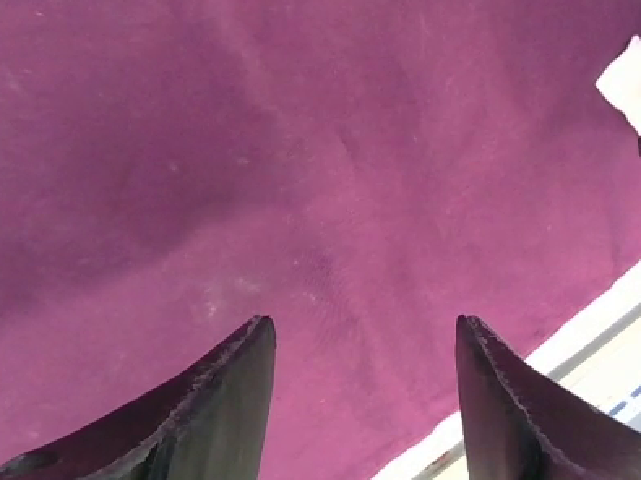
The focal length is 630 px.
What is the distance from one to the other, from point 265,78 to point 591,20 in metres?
0.117

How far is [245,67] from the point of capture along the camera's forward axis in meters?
0.156

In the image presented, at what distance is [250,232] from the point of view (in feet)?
0.603

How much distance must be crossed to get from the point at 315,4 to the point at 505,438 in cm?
11.4

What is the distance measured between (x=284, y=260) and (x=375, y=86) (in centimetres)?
5.9

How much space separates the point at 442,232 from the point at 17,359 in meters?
0.134

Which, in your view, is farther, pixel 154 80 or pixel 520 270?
pixel 520 270

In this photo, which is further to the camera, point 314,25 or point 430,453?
point 430,453

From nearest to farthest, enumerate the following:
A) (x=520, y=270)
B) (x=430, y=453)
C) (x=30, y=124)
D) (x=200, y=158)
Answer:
(x=30, y=124)
(x=200, y=158)
(x=520, y=270)
(x=430, y=453)

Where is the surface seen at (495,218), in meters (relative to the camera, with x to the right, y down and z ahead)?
(0.066, -0.008, 0.233)

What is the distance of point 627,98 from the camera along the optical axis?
0.231 metres

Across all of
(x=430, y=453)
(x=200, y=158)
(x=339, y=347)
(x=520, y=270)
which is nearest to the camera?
(x=200, y=158)

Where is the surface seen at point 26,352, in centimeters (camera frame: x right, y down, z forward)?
(-7.4, 2.9, 17.2)

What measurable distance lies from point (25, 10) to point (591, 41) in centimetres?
17.1

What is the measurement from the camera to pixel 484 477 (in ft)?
0.340

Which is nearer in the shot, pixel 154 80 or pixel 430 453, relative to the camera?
pixel 154 80

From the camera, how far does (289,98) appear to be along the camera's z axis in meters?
0.166

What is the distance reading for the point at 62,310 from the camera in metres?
0.170

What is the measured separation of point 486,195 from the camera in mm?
222

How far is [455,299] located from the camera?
0.246m

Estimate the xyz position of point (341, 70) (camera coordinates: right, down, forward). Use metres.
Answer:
(0.006, -0.045, 0.168)

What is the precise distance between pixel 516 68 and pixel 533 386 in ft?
0.432

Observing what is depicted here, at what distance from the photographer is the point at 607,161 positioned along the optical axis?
247mm
